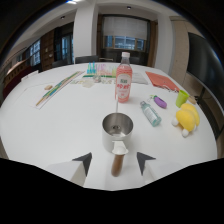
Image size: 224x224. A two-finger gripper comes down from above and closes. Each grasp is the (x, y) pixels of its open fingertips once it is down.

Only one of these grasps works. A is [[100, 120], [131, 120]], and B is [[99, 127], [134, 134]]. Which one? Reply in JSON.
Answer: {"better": "B", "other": "slips"}

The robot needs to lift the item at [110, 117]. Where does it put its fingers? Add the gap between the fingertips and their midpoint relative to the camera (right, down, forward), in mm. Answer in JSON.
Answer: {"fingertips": [[99, 131], [133, 132]], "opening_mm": 83, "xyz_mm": [12, 47, 209]}

